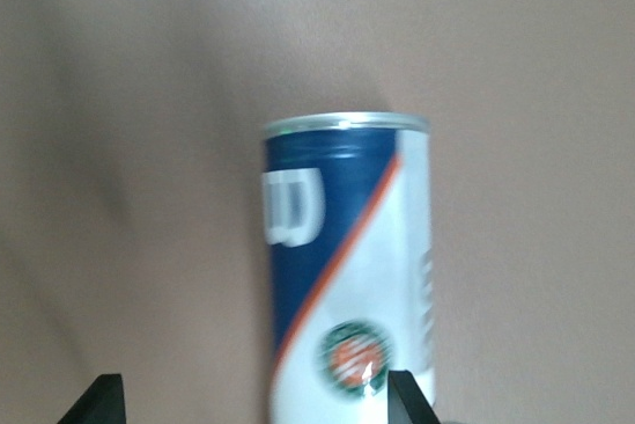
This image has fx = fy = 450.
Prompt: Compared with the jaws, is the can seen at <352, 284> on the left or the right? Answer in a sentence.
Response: Relative to the gripper, the can seen at <352, 284> is on the right.

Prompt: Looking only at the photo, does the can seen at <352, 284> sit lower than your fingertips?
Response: No.

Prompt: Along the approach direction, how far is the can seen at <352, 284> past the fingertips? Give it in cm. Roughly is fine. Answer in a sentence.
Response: The can seen at <352, 284> lies ahead of the gripper tips, along the gripper axis, by 3 centimetres.

